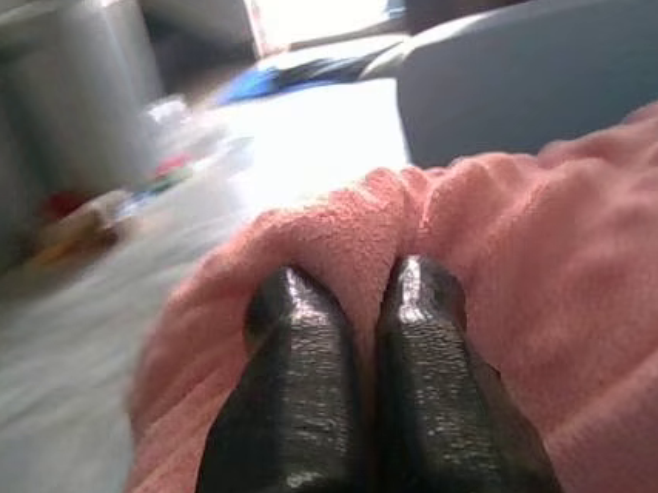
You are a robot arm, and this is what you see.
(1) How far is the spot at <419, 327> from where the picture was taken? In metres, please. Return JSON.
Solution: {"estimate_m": 0.075}
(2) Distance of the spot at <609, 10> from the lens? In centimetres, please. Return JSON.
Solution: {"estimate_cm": 31.5}
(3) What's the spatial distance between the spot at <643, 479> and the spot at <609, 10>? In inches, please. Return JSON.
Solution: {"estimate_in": 11.6}
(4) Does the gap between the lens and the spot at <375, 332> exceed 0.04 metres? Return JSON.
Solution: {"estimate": true}
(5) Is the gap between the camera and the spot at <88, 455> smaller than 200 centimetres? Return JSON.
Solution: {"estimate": true}
